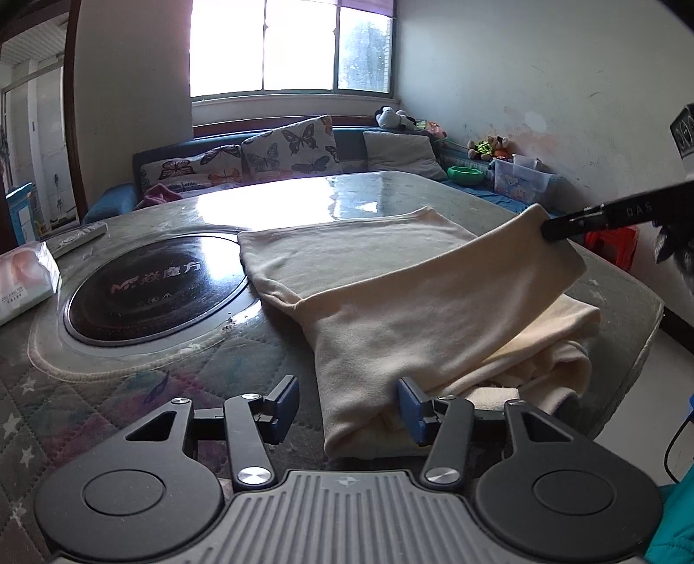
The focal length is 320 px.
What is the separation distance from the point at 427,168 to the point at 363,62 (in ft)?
5.030

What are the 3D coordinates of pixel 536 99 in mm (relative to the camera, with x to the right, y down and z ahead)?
(1311, -1447, 1620)

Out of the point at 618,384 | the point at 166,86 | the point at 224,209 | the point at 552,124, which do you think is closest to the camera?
the point at 618,384

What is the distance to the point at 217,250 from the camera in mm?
363

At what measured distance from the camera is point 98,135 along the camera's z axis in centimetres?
126.4

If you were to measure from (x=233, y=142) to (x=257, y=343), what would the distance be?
1896 mm

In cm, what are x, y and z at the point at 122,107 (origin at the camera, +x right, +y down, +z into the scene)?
(-134.0, -117.1, 127.1)

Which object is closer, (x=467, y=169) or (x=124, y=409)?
(x=124, y=409)

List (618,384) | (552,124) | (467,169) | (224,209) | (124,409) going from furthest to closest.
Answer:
(467,169) > (552,124) > (224,209) > (618,384) > (124,409)

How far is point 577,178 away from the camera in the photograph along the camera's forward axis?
63.44 inches

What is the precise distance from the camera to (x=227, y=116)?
2.127 meters

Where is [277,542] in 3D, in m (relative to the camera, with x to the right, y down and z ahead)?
(-0.012, 0.041, 0.043)

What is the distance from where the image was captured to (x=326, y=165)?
6.257ft

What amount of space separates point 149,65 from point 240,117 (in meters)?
1.016

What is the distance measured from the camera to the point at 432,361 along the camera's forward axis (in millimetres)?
175

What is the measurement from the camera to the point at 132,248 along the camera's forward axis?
0.373 m

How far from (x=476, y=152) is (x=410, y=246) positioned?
2221 millimetres

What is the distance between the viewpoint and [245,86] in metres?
2.169

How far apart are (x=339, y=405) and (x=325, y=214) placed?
0.368 metres

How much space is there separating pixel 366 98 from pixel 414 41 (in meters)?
0.804

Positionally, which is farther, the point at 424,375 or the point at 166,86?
the point at 166,86

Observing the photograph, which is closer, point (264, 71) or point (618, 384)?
point (618, 384)

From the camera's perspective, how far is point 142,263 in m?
0.337
